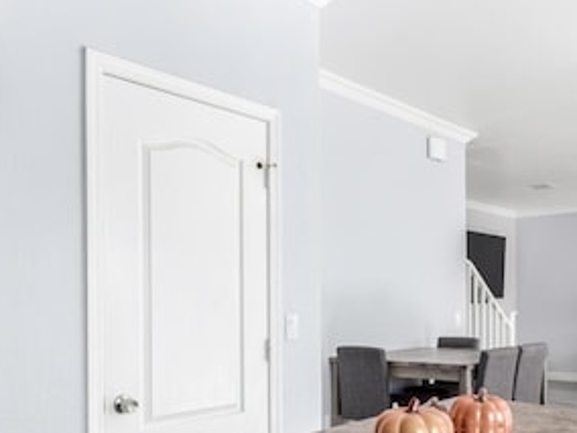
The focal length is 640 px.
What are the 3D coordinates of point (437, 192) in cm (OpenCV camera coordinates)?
(122, -20, 518)

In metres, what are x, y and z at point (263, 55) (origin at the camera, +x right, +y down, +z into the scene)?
(-0.09, -0.67, 2.92)

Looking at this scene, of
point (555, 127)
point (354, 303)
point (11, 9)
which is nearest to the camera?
point (11, 9)

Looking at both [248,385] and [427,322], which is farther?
[427,322]

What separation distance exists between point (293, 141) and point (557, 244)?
764 cm

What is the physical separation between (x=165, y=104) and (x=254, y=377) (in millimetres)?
1116

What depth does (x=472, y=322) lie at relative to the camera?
5649 millimetres

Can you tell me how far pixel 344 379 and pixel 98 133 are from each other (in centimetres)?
225

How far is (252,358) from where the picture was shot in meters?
2.70

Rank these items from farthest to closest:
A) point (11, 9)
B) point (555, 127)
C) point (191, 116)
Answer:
1. point (555, 127)
2. point (191, 116)
3. point (11, 9)

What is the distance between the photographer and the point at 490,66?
3.96 meters

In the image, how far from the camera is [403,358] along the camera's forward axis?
3.99 metres

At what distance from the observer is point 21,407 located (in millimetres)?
2064

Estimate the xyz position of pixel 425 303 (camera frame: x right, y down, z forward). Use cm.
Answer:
(109, 69, 496)

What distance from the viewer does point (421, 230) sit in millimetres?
4994

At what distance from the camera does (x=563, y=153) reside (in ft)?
19.8

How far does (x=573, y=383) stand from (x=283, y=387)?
7481mm

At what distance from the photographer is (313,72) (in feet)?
10.3

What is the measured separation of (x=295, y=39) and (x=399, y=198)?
2.02 meters

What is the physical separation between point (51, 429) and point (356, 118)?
306cm

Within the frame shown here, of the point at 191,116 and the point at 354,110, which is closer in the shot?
the point at 191,116

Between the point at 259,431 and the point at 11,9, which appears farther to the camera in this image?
the point at 259,431

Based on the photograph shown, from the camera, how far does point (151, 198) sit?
2448 millimetres
